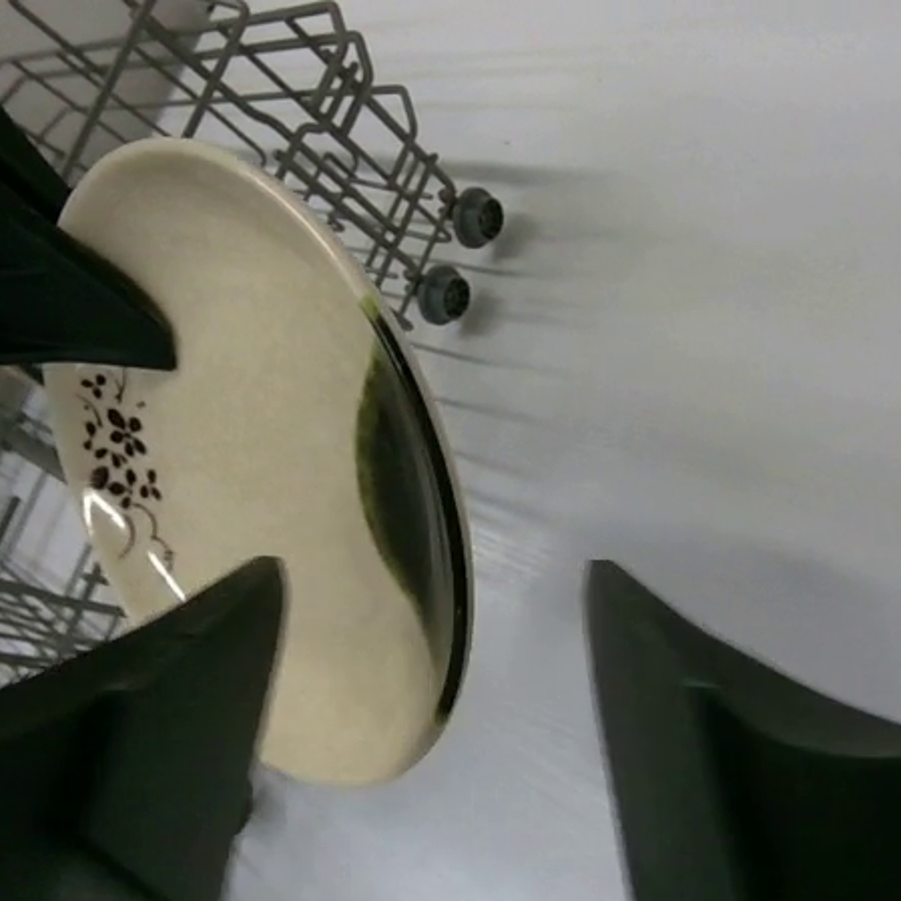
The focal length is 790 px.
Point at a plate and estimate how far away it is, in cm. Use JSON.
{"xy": [291, 442], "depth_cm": 18.4}
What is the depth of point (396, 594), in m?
0.168
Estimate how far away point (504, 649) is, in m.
0.418
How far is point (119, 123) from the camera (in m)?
0.781
